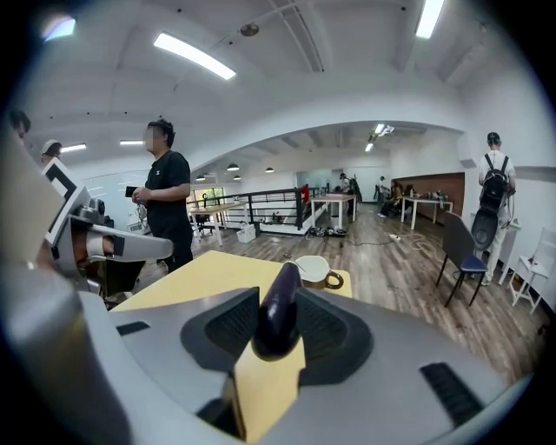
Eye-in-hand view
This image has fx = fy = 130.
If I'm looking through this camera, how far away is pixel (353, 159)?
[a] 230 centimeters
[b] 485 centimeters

b

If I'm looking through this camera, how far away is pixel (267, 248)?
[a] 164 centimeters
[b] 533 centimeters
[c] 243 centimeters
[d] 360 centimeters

c

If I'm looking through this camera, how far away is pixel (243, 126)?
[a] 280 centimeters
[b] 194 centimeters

a

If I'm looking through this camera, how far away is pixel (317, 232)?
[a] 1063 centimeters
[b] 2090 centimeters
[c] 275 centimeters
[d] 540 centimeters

c

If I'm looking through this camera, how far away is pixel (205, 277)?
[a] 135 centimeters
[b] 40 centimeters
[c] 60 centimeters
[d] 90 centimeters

b

